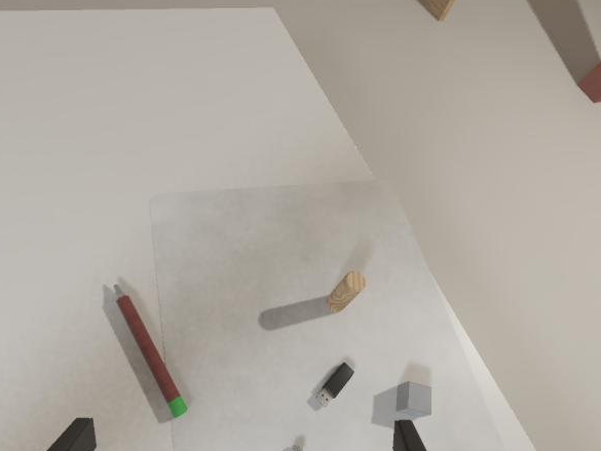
**Question:** Which object lies further away from the lens, the marker at (150, 352) or point (278, 262)?
**Answer:** Point (278, 262), by depth.

**Question:** In this picture, how far from the camera is the cylinder at (345, 291)? (Unit: mm)
**Answer:** Somewhere near 390 millimetres.

**Question:** Find the distance between the USB stick at (335, 384) and the camera. (Unit: mm)
**Answer:** I'd say 386 millimetres.

**Question:** Need to know the nearer one: point (530, 345) or the block at (414, 400).
**Answer:** The block at (414, 400), by the look of it.

